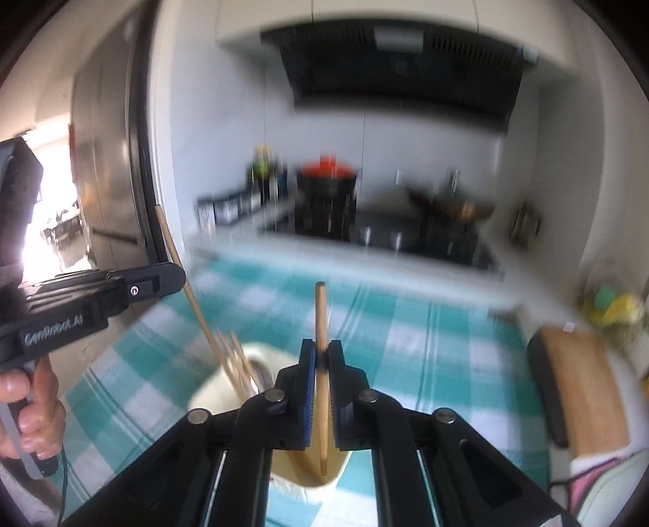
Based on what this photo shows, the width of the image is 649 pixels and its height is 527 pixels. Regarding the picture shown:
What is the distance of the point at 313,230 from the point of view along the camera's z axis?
0.789 m

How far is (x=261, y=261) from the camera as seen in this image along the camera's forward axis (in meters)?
0.694

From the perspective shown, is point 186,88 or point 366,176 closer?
point 186,88

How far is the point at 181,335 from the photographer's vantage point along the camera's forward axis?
0.457 metres

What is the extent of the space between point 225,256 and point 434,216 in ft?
2.143

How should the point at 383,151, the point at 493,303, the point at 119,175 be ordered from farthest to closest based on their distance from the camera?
the point at 383,151 > the point at 119,175 > the point at 493,303

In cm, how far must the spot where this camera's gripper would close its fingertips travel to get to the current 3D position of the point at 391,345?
36.4

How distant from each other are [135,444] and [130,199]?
32.67 inches

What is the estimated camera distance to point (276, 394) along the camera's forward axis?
7.7cm

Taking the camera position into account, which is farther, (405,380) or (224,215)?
(224,215)

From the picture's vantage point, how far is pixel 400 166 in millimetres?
954

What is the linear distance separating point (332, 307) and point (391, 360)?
184mm

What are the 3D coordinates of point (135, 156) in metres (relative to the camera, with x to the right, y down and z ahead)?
(-0.598, -0.401, 0.567)

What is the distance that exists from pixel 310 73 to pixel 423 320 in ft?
3.113

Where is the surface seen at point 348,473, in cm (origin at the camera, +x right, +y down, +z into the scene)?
(3.7, 25.3, 25.3)

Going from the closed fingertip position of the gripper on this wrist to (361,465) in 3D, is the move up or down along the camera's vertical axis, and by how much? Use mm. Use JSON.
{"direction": "down", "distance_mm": 211}

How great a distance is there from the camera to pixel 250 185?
0.976 meters

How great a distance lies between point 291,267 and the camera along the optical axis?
66.8cm

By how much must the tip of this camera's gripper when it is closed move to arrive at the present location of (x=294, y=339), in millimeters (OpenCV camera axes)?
(-50, 79, 339)

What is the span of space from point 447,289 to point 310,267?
1.153ft

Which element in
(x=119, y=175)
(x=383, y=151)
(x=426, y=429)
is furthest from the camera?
(x=383, y=151)

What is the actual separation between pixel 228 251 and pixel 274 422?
0.716 m

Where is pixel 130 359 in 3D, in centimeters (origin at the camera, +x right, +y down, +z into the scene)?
(-38.7, 16.3, 37.9)

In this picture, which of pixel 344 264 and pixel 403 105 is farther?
pixel 403 105

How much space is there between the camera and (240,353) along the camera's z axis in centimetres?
27.0

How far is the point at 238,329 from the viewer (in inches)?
19.03

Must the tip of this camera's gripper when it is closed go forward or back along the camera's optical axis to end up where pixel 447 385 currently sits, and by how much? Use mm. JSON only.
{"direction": "forward", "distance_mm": 237}
